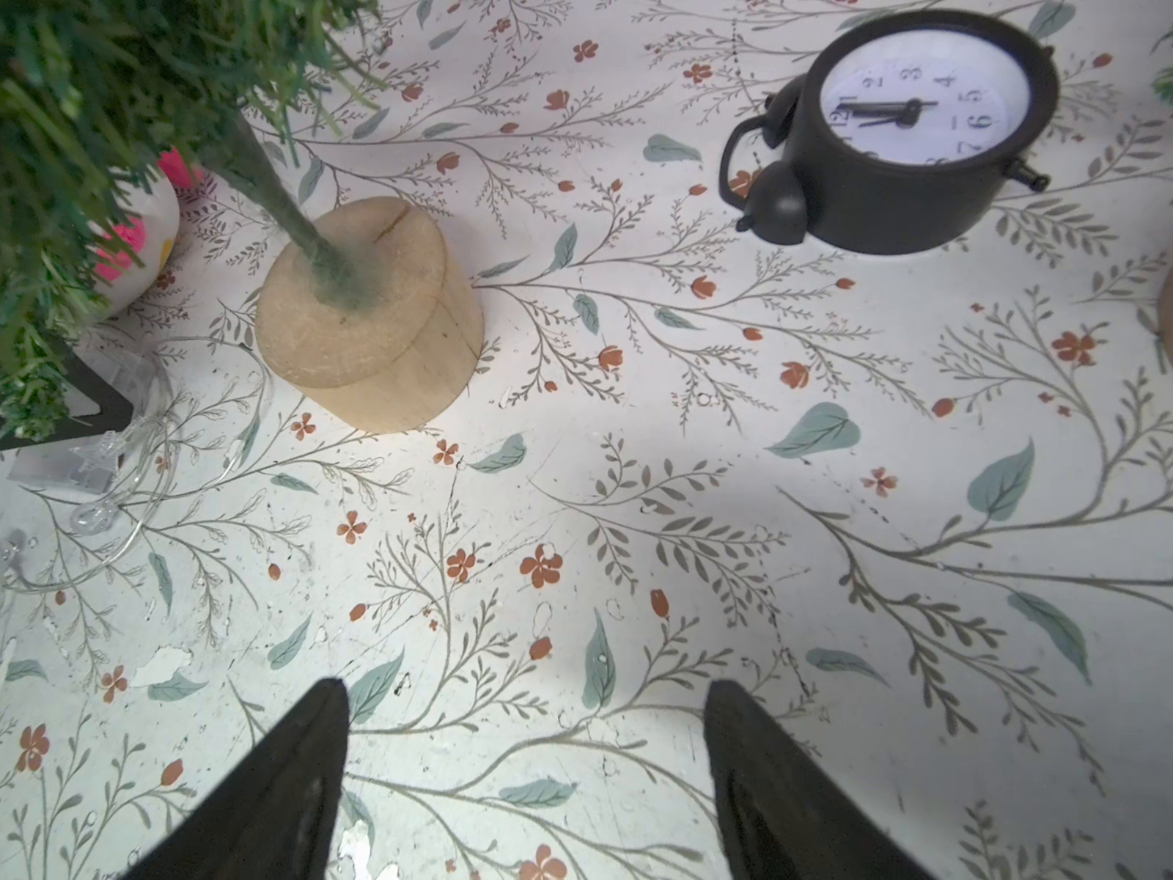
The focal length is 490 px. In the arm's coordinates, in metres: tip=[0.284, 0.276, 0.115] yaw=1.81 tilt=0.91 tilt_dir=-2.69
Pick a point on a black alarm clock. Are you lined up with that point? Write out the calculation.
Black alarm clock: pixel (916, 111)
Spot straight below the gripper: (601, 691)
Offset right in the image ≈ 0.145 m
Offset up in the image ≈ 0.201 m
Image right, in the arm's axes = (cos(yaw), sin(yaw)) = (cos(1.81), sin(1.81)) = (-0.237, 0.972)
Image up, in the arm's axes = (-sin(yaw), cos(yaw)) = (-0.972, -0.237)
Move = offset right * image right + offset up * image up = 0.145 * (-0.237, 0.972) + 0.201 * (-0.972, -0.237) = (-0.230, 0.093) m
Target = tip + move = (0.284, 0.276) + (-0.230, 0.093) = (0.054, 0.369) m
Distance to move = sqrt((-0.230)^2 + 0.093^2) = 0.248 m
Lined up (within 0.02 m)? 0.248 >= 0.02, so no
